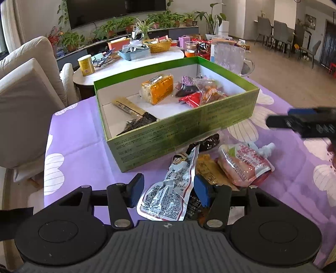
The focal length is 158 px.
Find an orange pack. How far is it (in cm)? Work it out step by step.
Position in the image: (159, 89)
Opposite edges: (152, 77), (163, 99)
Size in the image = √((163 − 152)² + (99 − 77)²) = 25 px
Actual size ≈ 5.3 cm
Distance from the camera = focal length × actual size ÷ size in the image = 158 × 5.3 ÷ 25 = 33.5 cm
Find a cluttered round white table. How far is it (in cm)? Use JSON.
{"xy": [147, 61], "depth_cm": 83.8}
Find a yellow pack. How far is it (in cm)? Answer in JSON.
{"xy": [208, 170], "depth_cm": 20.0}
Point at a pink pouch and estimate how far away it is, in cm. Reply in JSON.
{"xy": [243, 166], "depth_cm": 18.6}
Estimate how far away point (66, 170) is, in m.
0.22
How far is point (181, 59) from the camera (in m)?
0.36
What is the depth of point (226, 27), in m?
2.49
